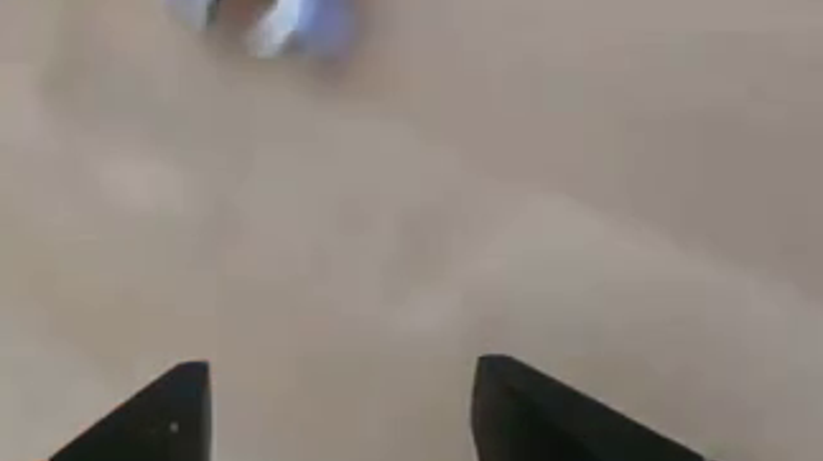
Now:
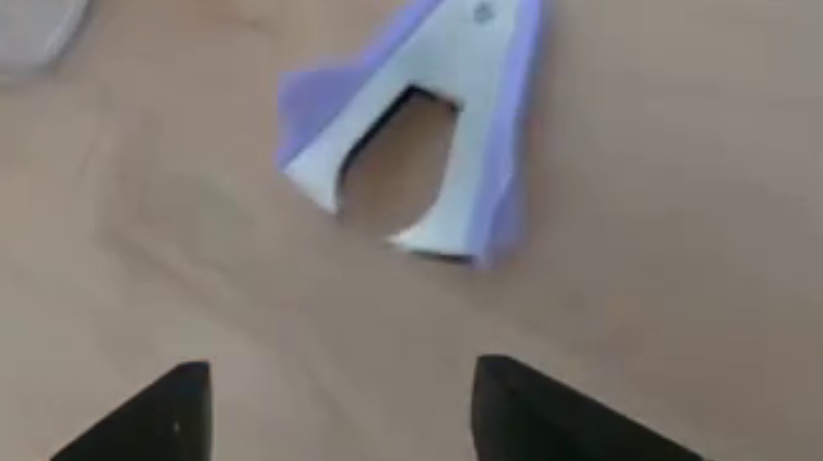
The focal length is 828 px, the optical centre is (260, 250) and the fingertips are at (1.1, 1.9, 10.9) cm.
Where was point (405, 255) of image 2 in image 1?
[263, 61]
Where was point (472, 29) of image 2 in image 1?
out of view
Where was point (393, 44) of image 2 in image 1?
out of view
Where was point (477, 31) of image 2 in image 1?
out of view
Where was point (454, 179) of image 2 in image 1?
out of view
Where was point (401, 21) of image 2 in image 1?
out of view
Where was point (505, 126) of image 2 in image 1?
out of view
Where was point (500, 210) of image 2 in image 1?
[323, 4]
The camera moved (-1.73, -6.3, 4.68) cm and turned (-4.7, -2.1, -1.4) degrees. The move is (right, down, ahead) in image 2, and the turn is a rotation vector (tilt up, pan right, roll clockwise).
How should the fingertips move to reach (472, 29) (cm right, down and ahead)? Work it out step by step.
In image 1: out of view, so can't triangulate
Estimated depth ≈ 14.3 cm
Right of the camera = (x - centre x) * depth / focal length = (472 - 260) * 14.3 / 828 = 3.7 cm
Down from the camera = (y - centre y) * depth / focal length = (29 - 250) * 14.3 / 828 = -3.8 cm
Offset = (right, down, depth) - fingertips = (3.7, -3.8, 14.3) - (1.1, 1.9, 10.9) = (2.6, -5.7, 3.4) cm
Between the fingers? no
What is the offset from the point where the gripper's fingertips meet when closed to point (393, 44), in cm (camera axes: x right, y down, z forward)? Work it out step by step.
In image 1: out of view, so can't triangulate
Estimated depth ≈ 14.8 cm
Right of the camera = (x - centre x) * depth / focal length = (393 - 260) * 14.8 / 828 = 2.4 cm
Down from the camera = (y - centre y) * depth / focal length = (44 - 250) * 14.8 / 828 = -3.7 cm
Offset = (right, down, depth) - fingertips = (2.4, -3.7, 14.8) - (1.1, 1.9, 10.9) = (1.3, -5.6, 3.9) cm
Between the fingers? no
